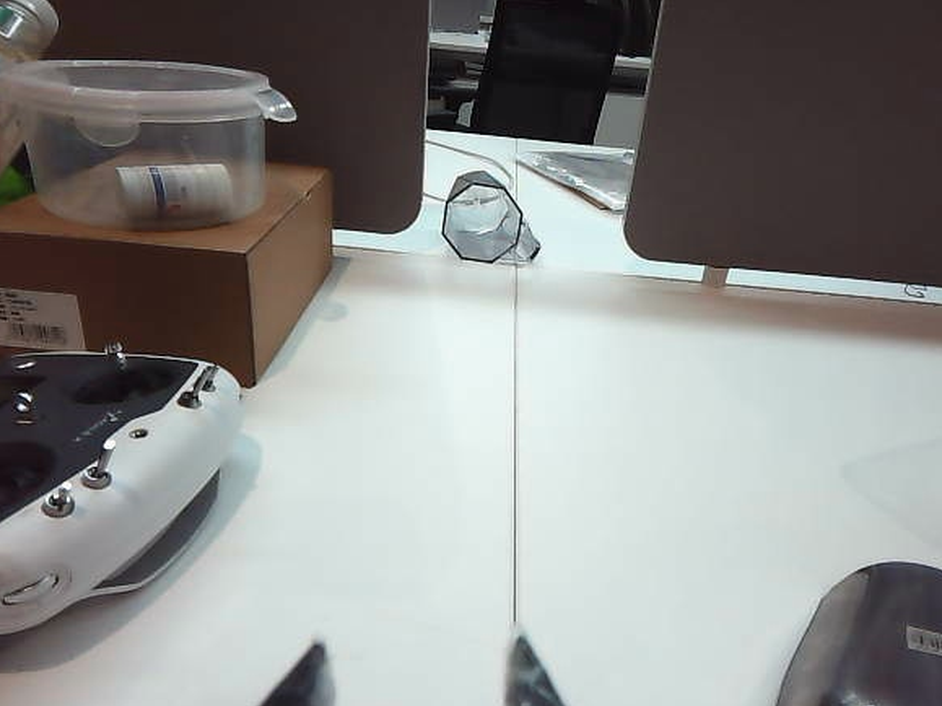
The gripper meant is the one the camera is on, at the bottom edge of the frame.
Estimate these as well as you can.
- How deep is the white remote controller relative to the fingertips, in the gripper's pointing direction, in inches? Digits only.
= 7
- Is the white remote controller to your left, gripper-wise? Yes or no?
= yes
